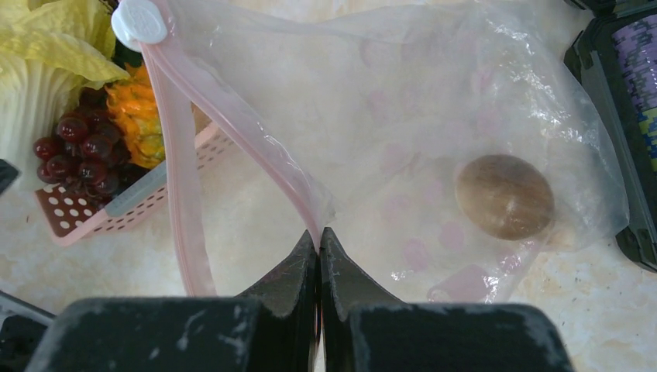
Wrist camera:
Prompt: Distance between the spot at pixel (x=568, y=254) and the spot at pixel (x=6, y=198) please
I need it in inches.
Response: 26.2 inches

Prompt: I'd like to know which is nearer the camera: the spot at pixel (x=17, y=299) or the spot at pixel (x=568, y=254).
Response: the spot at pixel (x=568, y=254)

Prompt: Estimate depth: the spot at pixel (x=573, y=78). I need it in inches.
Response: 11.7 inches

Prompt: What's the z-distance of the spot at pixel (x=6, y=198) from the camera, in inches?
Response: 17.4 inches

Prompt: What's the range from the camera to the spot at pixel (x=542, y=192), in inches?
Response: 12.1 inches

Prompt: Quick one: depth of the spot at pixel (x=565, y=292), in inches?
Response: 11.8 inches

Prompt: What depth does the camera see the spot at pixel (x=120, y=157) at, in inches?
Response: 11.7 inches

